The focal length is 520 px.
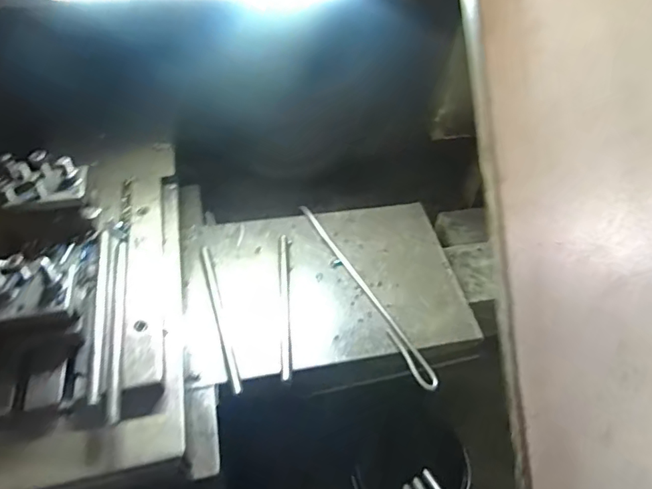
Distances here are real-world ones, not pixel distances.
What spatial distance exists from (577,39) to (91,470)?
0.612 metres

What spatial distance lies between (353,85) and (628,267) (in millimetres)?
955

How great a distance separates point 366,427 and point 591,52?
66.2cm

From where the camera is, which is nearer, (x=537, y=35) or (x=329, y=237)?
(x=537, y=35)

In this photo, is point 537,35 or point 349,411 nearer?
point 537,35

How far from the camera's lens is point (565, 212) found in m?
0.334

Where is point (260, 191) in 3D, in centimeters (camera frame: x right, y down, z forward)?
(-15.3, -12.7, 124.0)

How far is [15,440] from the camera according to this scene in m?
0.604

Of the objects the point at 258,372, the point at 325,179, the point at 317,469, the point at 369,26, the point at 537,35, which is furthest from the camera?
the point at 325,179

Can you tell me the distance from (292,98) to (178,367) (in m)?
0.711

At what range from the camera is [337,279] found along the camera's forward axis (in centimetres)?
84.1

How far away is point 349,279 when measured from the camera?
0.842 metres

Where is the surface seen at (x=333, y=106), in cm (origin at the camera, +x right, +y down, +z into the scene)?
(2.0, -32.9, 121.8)

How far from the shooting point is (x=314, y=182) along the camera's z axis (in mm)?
1291

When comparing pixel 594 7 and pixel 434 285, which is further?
pixel 434 285

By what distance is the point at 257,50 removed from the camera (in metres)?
1.073

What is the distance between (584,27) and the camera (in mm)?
320

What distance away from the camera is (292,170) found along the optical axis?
1.256m

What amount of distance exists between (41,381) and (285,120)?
749 millimetres

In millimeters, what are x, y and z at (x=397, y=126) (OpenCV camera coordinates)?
(179, -294, 1275)

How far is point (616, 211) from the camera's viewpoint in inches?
13.47

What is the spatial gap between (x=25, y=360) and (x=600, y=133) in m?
0.646

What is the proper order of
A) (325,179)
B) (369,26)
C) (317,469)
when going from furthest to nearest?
(325,179), (369,26), (317,469)
